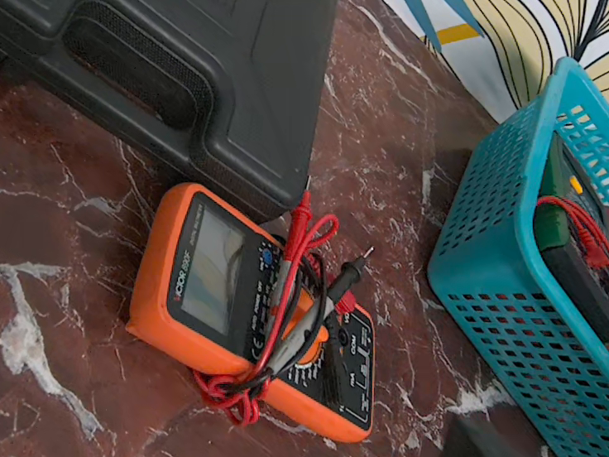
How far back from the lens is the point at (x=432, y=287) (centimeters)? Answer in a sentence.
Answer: The image puts the point at (x=432, y=287) at a depth of 49.0 centimeters.
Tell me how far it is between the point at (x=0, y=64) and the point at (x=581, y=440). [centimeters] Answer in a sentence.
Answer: distance from the point at (x=0, y=64) to the point at (x=581, y=440) is roughly 48.8 centimeters
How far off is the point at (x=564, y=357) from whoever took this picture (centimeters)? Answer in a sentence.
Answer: From the lens, the point at (x=564, y=357) is about 45.2 centimeters away.
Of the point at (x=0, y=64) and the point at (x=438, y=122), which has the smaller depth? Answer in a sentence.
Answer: In this photo, of the point at (x=0, y=64) and the point at (x=438, y=122), the one closer to the camera is the point at (x=0, y=64).
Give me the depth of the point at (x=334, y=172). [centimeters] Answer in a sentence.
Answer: The camera sees the point at (x=334, y=172) at a depth of 45.3 centimeters.
